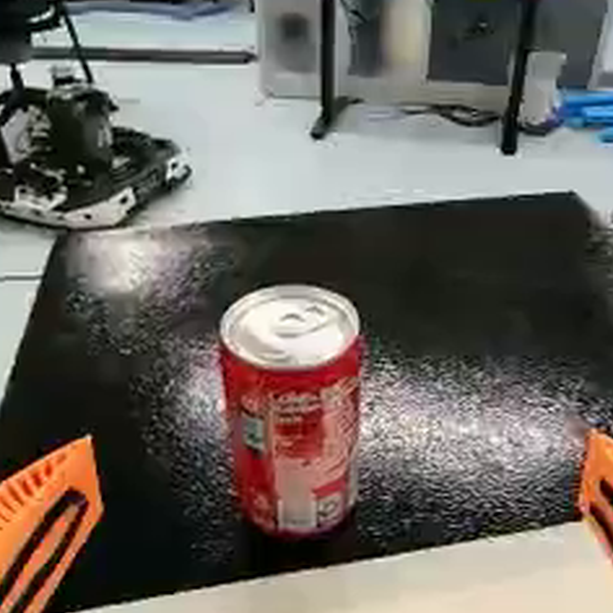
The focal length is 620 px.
<question>Relative to the small fridge seen at 523,281, is steering to the right a move toward or away from it?</question>
<answer>toward</answer>
<question>If this photo were flipped vertically, which side would the small fridge seen at 523,281 be on, right or left?</question>
<answer>right</answer>
